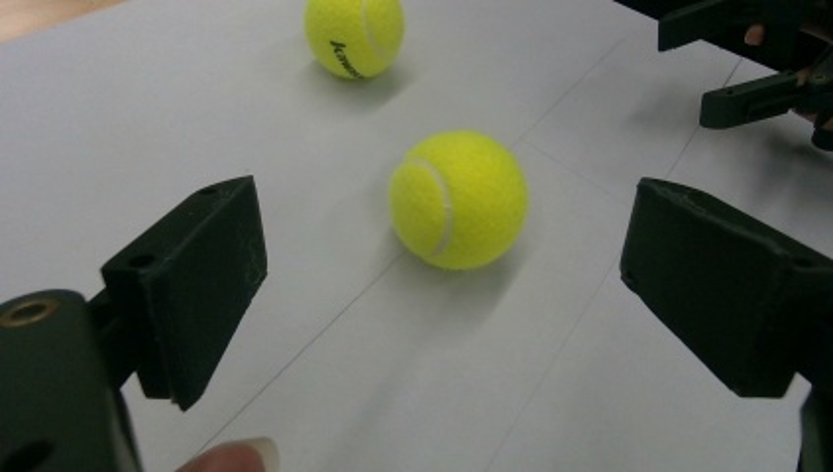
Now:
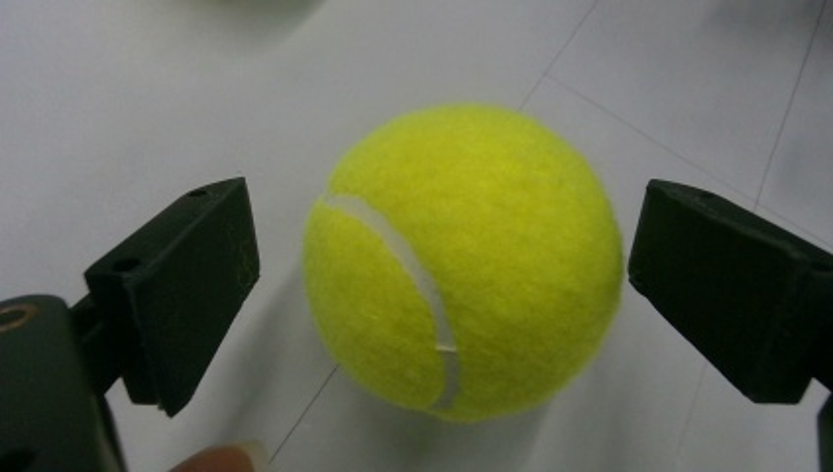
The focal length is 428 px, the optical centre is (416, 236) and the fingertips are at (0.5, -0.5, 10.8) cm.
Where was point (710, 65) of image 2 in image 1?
[627, 141]
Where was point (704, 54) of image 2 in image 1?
[625, 134]
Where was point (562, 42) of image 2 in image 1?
[535, 121]
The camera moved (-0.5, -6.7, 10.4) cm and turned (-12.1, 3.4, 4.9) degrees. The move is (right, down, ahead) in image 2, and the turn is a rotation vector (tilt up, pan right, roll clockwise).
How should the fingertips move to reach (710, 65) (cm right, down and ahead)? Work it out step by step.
In image 1: (627, 141)
Lens distortion: small
Without the rotation = (627, 141) rotated by (12.1, -3.4, -4.9) degrees = (598, 26)
Shift in x = 598 − 710 = -112 px
Pixels from centre = 598 − 416 = 182 px
Depth = (focal length × move right − pixels from centre × move ahead) / shift = (428 × (-0.5) − 182 × 10.4) / (-112) = (-214 − 1892.8) / (-112) = -2106.8 / (-112) = 18.8 cm
Right of the camera ≈ 13.1 cm
Down from the camera ≈ -7.6 cm
From the fingertips = (right, down, depth) − fingertips = (13.1, -7.6, 18.8) − (0.5, -0.5, 10.8) = (12.6, -7.1, 8.0) cm
Is that point where the fingertips would close? no
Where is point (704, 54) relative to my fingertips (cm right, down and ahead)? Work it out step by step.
In image 1: (625, 134)
Lens distortion: small
Without the rotation = (625, 134) rotated by (12.1, -3.4, -4.9) degrees = (596, 18)
Shift in x = 596 − 704 = -108 px
Pixels from centre = 596 − 416 = 180 px
Depth = (focal length × move right − pixels from centre × move ahead) / shift = (428 × (-0.5) − 180 × 10.4) / (-108) = (-214 − 1872) / (-108) = -2086 / (-108) = 19.3 cm
Right of the camera = (x − centre x) × depth / focal length = (704 − 416) × 19.3 / 428 = 13.0 cm
Down from the camera = (y − centre y) × depth / focal length = (54 − 236) × 19.3 / 428 = -8.2 cm
From the fingertips = (right, down, depth) − fingertips = (13.0, -8.2, 19.3) − (0.5, -0.5, 10.8) = (12.5, -7.7, 8.5) cm
Is that point where the fingertips would close? no
